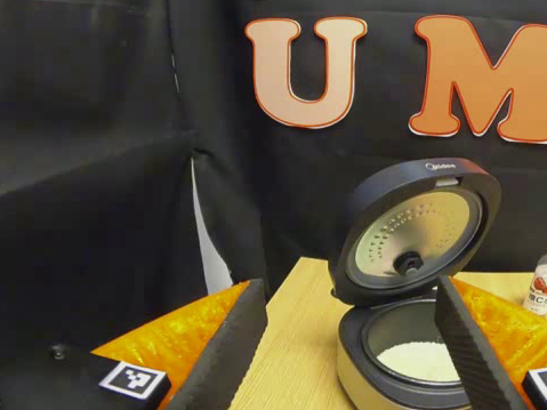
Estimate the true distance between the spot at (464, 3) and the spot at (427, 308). Approximately 72.4 centimeters
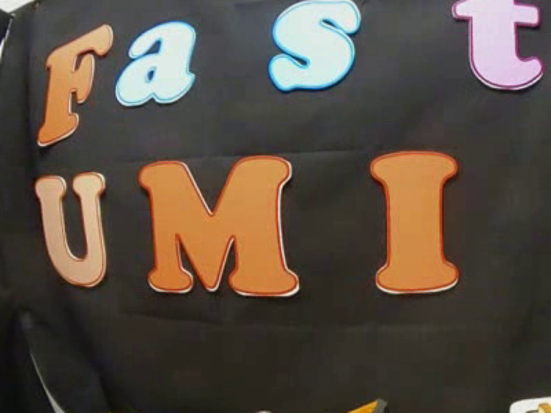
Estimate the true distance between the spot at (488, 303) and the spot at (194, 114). Approximately 77.3 centimeters
